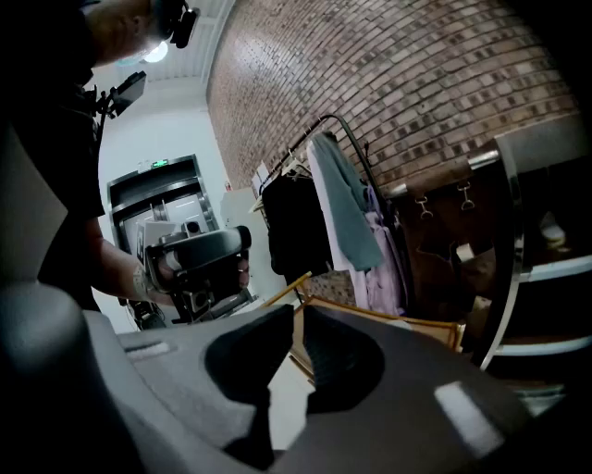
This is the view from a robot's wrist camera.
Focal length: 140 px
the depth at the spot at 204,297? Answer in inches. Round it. 6 inches
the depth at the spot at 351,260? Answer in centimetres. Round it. 46 centimetres
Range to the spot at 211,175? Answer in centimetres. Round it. 236 centimetres
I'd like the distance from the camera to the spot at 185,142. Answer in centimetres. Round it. 207 centimetres
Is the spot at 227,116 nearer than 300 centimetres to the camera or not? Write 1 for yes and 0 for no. 1
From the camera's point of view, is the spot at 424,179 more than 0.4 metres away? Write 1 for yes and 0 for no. 0
